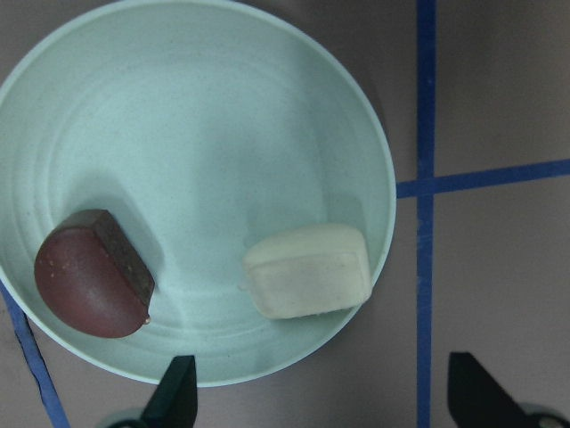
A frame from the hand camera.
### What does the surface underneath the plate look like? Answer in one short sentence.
It is a plain greyish-brown surface marked with blue lines.

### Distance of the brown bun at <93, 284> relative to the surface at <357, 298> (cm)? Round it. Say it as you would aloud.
Thirteen centimetres.

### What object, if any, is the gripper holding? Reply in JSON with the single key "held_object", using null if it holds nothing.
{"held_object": null}

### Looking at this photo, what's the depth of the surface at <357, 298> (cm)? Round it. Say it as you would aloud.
Twenty centimetres.

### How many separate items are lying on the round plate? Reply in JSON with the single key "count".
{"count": 2}

